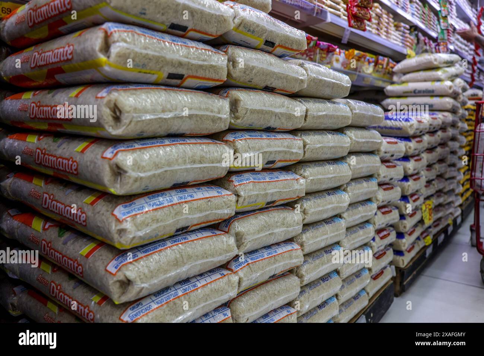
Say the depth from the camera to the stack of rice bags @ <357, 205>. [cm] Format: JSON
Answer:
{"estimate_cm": 179.7}
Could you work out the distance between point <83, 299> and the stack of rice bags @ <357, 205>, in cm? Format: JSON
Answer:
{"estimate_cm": 102.2}
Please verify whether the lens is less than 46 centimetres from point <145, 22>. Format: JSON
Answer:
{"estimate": false}
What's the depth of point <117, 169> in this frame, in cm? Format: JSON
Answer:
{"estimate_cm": 109.2}
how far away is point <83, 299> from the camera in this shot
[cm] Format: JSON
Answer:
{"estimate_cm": 116.5}
